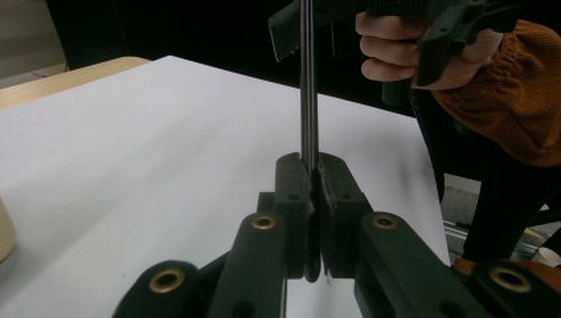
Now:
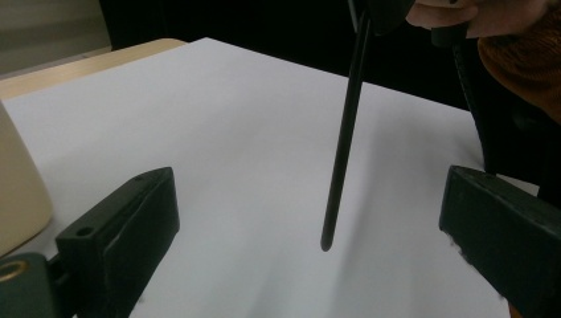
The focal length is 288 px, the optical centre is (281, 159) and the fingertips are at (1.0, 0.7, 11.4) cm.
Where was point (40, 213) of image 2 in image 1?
[3, 241]
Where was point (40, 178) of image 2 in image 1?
[4, 205]
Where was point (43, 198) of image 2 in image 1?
[6, 224]
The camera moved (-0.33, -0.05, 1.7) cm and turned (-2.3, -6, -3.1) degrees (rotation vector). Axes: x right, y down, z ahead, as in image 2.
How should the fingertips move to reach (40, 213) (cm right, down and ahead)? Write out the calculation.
In image 1: (3, 241)
Lens distortion: small, but there's too little parallax to triangulate reliably
Estimated depth ≈ 18.2 cm
Right of the camera ≈ -15.4 cm
Down from the camera ≈ 3.5 cm
Offset = (right, down, depth) - fingertips = (-15.4, 3.5, 18.2) - (1.0, 0.7, 11.4) = (-16.4, 2.8, 6.8) cm
Between the fingers? no
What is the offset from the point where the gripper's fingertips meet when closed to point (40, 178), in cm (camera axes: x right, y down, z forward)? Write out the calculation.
In image 1: (4, 205)
Lens distortion: small, but there's too little parallax to triangulate reliably
Estimated depth ≈ 17.9 cm
Right of the camera = (x - centre x) · depth / focal length = (40 - 281) · 17.9 / 288 = -15.0 cm
Down from the camera = (y - centre y) · depth / focal length = (178 - 159) · 17.9 / 288 = 1.2 cm
Offset = (right, down, depth) - fingertips = (-15.0, 1.2, 17.9) - (1.0, 0.7, 11.4) = (-16.0, 0.5, 6.5) cm
Between the fingers? no
